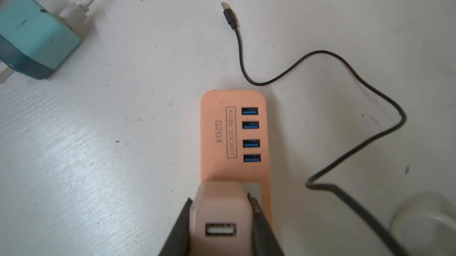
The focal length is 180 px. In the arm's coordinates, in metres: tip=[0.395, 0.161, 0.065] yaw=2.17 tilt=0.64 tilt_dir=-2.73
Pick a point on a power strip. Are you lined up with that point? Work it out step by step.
Power strip: at (234, 110)
Spot straight below the gripper: (218, 211)
Error right in the image ≈ 0.014 m
Error up in the image ≈ 0.054 m
Image right, in the arm's axes = (cos(yaw), sin(yaw)) = (cos(2.17), sin(2.17)) = (-0.564, 0.826)
Image up, in the arm's axes = (-sin(yaw), cos(yaw)) = (-0.826, -0.564)
Move = error right × image right + error up × image up = 0.014 × (-0.564, 0.826) + 0.054 × (-0.826, -0.564) = (-0.052, -0.019) m
New position = tip + move = (0.395, 0.161) + (-0.052, -0.019) = (0.343, 0.142) m
Distance to move = √((-0.052)² + (-0.019)²) = 0.055 m
Lined up (within 0.02 m)? 0.055 ≥ 0.02, so no
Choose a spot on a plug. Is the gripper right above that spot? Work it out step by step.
Plug: at (30, 40)
Spot straight below the gripper: (218, 211)
Error right in the image ≈ -0.133 m
Error up in the image ≈ 0.100 m
Image right, in the arm's axes = (cos(yaw), sin(yaw)) = (cos(2.17), sin(2.17)) = (-0.564, 0.826)
Image up, in the arm's axes = (-sin(yaw), cos(yaw)) = (-0.826, -0.564)
Move = error right × image right + error up × image up = -0.133 × (-0.564, 0.826) + 0.100 × (-0.826, -0.564) = (-0.008, -0.166) m
New position = tip + move = (0.395, 0.161) + (-0.008, -0.166) = (0.387, -0.005) m
Distance to move = √((-0.008)² + (-0.166)²) = 0.166 m
Lined up (within 0.02 m)? 0.166 ≥ 0.02, so no
